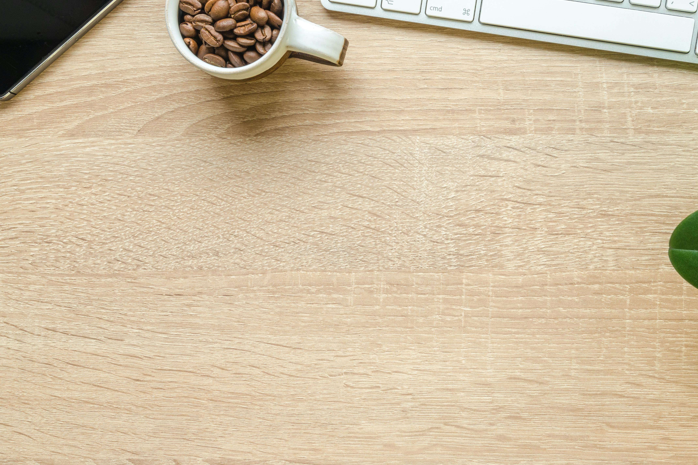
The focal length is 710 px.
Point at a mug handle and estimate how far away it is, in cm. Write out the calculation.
Location: (316, 43)
Edge pixels: (288, 30), (345, 56)
Size in pixels = √((345 − 288)² + (56 − 30)²) = 63 px
Real size ≈ 3.0 cm
Depth = focal length × real size / size in pixels = 710 × 3.0 / 63 = 33.8 cm
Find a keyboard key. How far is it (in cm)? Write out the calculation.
Location: (587, 21)
Edge pixels: (481, 6), (691, 35)
Size in pixels = √((691 − 481)² + (35 − 6)²) = 212 px
Real size ≈ 10.9 cm
Depth = focal length × real size / size in pixels = 710 × 10.9 / 212 = 36.5 cm
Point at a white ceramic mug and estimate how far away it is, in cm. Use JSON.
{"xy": [288, 33], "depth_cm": 34.0}
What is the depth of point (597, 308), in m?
0.37
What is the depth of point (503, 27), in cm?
37.1
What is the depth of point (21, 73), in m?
0.38
